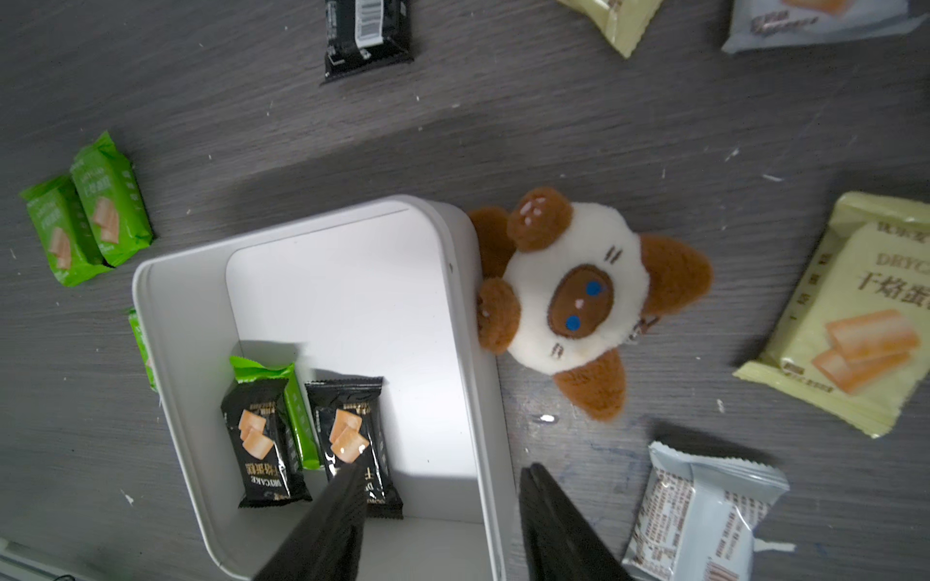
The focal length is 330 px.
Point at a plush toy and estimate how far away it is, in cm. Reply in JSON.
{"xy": [573, 291], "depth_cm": 13.4}
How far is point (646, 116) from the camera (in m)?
0.146
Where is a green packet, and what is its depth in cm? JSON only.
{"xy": [298, 407], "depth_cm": 21.8}
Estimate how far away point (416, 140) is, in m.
0.180
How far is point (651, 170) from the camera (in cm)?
14.9
